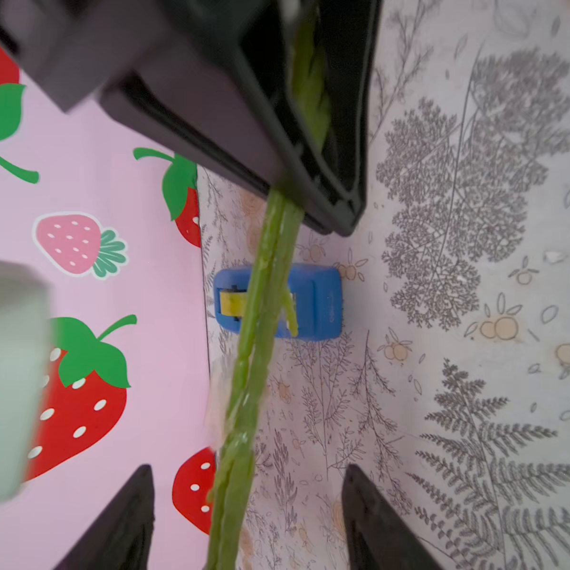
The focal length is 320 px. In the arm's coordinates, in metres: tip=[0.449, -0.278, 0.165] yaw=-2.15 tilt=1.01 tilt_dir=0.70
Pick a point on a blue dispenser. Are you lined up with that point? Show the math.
Blue dispenser: pixel (320, 302)
Going straight down, the gripper lands at: (252, 476)
Gap right in the picture ~ -0.090 m, after correcting for the viewing angle (in raw pixels, the point is right of the landing spot)
Gap up in the picture ~ 0.015 m
Picture right, in the arm's axes = (cos(yaw), sin(yaw)) = (cos(-2.15), sin(-2.15)) = (-0.547, -0.837)
Picture up, in the arm's axes = (-sin(yaw), cos(yaw)) = (0.837, -0.547)
Move = gap right * picture right + gap up * picture up = -0.090 * (-0.547, -0.837) + 0.015 * (0.837, -0.547) = (0.062, 0.067) m
Goal = tip + move = (0.449, -0.278) + (0.062, 0.067) = (0.511, -0.211) m
Distance to move = sqrt(0.062**2 + 0.067**2) = 0.091 m
Lined up (within 0.02 m)? 0.091 >= 0.02, so no
